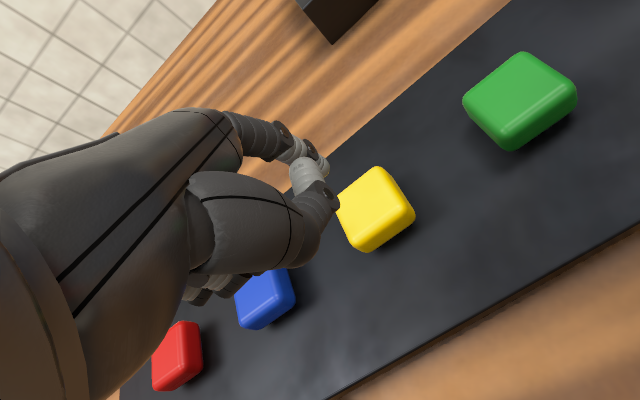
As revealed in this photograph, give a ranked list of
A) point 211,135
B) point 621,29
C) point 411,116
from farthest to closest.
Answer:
point 411,116, point 621,29, point 211,135

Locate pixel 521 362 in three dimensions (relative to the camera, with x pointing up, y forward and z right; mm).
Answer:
(-78, 171, 97)

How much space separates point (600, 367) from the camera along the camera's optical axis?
154 millimetres

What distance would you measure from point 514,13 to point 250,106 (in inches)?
11.02

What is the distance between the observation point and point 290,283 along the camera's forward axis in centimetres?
25.0

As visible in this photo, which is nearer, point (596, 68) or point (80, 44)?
point (596, 68)

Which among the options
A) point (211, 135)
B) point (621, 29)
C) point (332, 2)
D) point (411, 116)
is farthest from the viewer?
point (332, 2)

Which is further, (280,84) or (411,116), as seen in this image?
(280,84)

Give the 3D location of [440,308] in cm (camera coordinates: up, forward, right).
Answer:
(-5.9, 19.1, 6.5)

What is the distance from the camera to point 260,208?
0.084 m

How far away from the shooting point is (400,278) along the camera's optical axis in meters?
0.211

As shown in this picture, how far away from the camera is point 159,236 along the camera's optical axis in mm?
62

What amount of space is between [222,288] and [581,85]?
8.22 inches

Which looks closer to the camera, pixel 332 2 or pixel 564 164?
pixel 564 164

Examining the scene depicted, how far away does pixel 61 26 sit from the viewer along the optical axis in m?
2.203

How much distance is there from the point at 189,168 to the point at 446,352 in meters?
0.174

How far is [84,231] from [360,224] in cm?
16.9

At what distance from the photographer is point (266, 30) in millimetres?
467

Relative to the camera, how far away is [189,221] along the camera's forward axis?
73 mm

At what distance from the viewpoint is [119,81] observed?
2.544 m

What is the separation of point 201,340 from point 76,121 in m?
3.002

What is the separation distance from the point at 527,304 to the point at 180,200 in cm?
17.8

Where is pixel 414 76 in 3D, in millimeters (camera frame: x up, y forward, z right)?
(98, 281, 75)
